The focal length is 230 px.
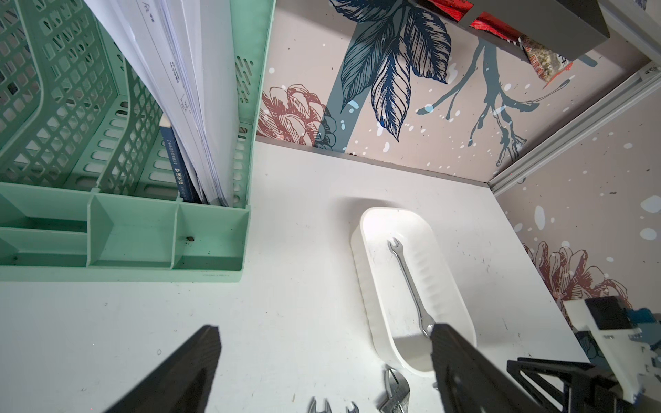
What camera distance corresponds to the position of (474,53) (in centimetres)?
49.0

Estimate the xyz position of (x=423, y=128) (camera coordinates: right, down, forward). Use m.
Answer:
(0.259, -0.183, 0.620)

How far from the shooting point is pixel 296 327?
33.8cm

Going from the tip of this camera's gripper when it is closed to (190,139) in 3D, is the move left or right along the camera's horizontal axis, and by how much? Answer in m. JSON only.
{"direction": "left", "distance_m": 0.138}

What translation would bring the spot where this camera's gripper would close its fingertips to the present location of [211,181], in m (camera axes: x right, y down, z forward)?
(-0.148, -0.074, 0.205)

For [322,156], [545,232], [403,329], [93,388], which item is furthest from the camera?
[545,232]

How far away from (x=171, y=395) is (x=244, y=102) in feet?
1.597

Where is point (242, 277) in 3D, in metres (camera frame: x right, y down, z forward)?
(-0.126, 0.107, 0.347)

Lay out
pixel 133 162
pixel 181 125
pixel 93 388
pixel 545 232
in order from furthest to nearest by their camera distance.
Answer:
pixel 545 232 → pixel 133 162 → pixel 93 388 → pixel 181 125

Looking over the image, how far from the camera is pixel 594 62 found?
0.529 meters

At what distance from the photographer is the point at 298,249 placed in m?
0.407

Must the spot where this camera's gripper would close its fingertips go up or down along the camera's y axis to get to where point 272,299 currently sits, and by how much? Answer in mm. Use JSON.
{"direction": "down", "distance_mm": 87}

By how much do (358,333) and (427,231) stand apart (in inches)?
8.61

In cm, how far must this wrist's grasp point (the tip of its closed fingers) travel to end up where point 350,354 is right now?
30.1

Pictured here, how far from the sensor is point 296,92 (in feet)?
1.628

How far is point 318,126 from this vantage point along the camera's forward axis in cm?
56.1

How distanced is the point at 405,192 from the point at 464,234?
184mm

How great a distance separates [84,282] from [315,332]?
0.976 feet

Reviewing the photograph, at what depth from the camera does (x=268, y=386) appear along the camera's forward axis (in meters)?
0.291

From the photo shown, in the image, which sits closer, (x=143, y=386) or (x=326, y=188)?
(x=143, y=386)

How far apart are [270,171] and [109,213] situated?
0.834ft

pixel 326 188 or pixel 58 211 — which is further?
pixel 326 188

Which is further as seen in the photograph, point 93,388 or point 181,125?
point 93,388

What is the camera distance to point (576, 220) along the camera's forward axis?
610 mm

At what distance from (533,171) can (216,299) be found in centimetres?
90.8

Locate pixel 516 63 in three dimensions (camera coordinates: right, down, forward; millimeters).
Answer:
(425, -288, 517)

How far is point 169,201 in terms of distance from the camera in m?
0.276
